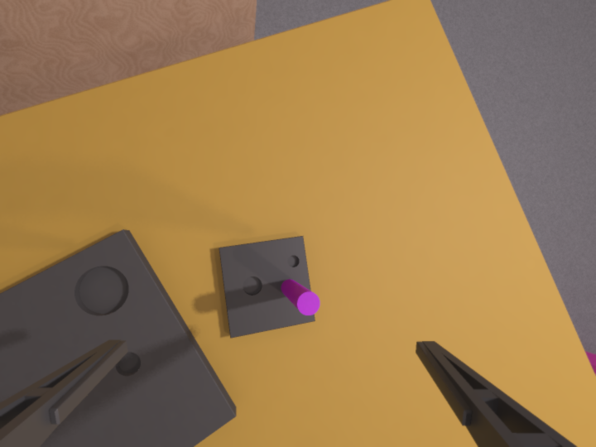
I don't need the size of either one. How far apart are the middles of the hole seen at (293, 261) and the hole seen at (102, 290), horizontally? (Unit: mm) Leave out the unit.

123

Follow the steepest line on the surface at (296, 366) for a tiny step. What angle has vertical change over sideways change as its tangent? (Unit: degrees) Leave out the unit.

0

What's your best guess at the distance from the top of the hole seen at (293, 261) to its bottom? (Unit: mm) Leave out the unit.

3

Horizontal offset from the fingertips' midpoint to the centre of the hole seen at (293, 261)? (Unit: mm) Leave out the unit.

37

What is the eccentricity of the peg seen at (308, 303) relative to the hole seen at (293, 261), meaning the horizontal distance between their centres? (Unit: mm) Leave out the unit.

19

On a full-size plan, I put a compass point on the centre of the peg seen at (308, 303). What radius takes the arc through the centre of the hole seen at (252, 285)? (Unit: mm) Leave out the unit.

26

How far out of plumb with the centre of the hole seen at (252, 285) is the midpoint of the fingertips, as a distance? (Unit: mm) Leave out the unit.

11

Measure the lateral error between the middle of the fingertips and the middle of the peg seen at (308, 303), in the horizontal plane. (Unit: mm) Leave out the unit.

24

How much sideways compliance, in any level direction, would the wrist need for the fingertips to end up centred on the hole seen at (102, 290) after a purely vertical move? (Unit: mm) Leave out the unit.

96

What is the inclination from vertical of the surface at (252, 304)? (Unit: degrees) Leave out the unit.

90

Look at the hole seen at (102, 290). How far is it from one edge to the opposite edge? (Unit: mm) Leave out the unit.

30

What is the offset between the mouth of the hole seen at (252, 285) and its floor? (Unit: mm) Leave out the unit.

4

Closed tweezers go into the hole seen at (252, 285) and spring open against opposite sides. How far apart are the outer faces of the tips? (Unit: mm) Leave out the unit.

13

